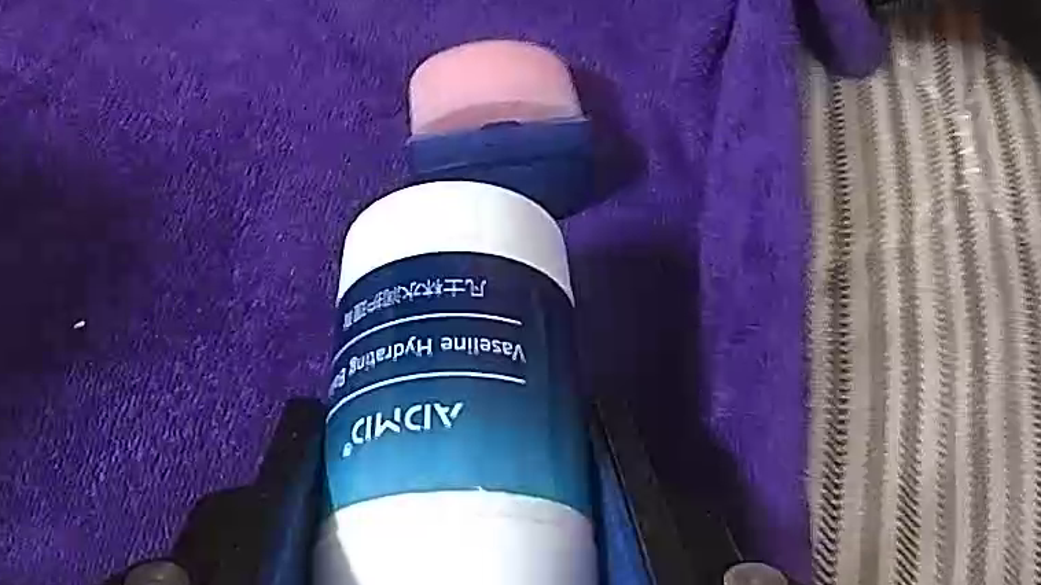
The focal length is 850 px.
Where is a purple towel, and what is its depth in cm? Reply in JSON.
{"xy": [91, 109], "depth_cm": 19.5}
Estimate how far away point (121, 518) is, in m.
0.141
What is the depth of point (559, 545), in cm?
8.8
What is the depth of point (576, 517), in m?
0.091
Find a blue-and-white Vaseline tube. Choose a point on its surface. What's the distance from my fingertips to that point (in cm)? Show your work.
Where the fingertips would meet: at (464, 441), depth ≈ 12.9 cm
Blue-and-white Vaseline tube: at (456, 543), depth ≈ 8.5 cm
Ahead = object depth - fingertip depth = 8.5 - 12.9 = -4.4 cm
Right of the fingertips ≈ -0.1 cm
Down from the fingertips ≈ -0.1 cm
Straight-line distance = √(ahead² + right² + down²) = √((-4.4)² + (-0.1)² + (-0.1)²) = 4.4 cm
